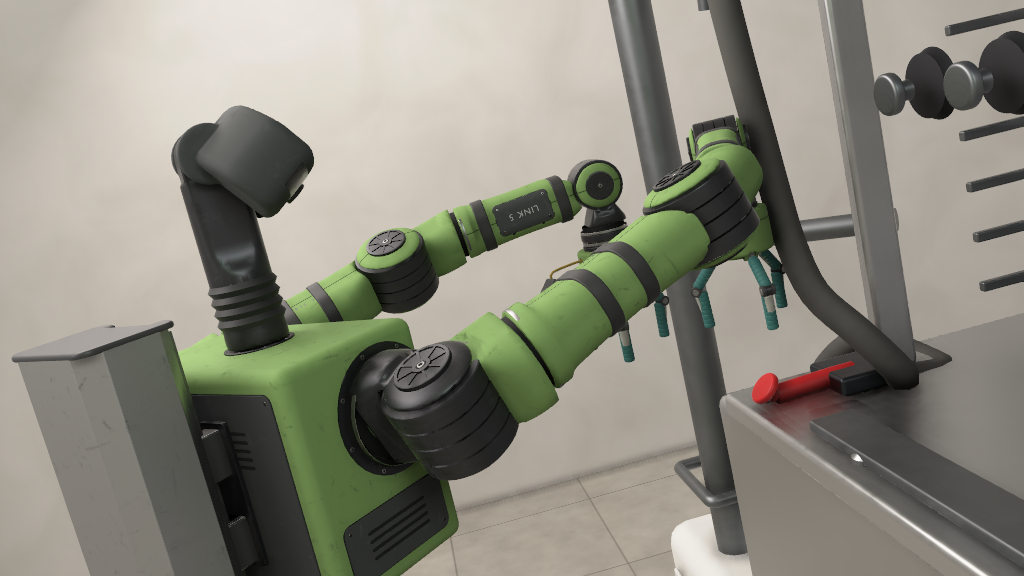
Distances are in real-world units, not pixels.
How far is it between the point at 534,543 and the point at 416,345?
79.3 cm

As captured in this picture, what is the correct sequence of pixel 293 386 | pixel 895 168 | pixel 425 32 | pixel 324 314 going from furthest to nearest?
pixel 895 168, pixel 425 32, pixel 324 314, pixel 293 386

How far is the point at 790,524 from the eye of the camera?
1154mm

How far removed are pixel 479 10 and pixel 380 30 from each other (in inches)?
13.39

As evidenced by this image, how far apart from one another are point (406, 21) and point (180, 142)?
7.579ft

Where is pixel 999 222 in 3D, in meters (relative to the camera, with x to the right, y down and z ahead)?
(1.861, -0.250, 3.396)

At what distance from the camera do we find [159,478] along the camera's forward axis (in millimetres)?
715

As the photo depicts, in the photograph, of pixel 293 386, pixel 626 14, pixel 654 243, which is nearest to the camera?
pixel 293 386

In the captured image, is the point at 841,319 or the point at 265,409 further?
the point at 841,319

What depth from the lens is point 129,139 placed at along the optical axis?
2908mm

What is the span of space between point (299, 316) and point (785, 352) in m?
2.636

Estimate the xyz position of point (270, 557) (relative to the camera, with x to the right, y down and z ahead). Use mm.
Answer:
(-218, 244, 804)

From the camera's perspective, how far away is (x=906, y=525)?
80.4 cm

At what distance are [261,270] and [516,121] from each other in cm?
231.6

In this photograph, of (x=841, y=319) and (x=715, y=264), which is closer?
(x=715, y=264)

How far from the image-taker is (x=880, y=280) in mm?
1133

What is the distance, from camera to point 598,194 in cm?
113.4

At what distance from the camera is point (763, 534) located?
4.178 ft

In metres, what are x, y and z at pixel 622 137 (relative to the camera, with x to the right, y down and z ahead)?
(0.390, -0.531, 3.140)

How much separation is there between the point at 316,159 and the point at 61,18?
897mm

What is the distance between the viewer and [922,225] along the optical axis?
3352 millimetres

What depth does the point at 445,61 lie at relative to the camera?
9.890 feet

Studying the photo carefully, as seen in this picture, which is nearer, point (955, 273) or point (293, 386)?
point (293, 386)
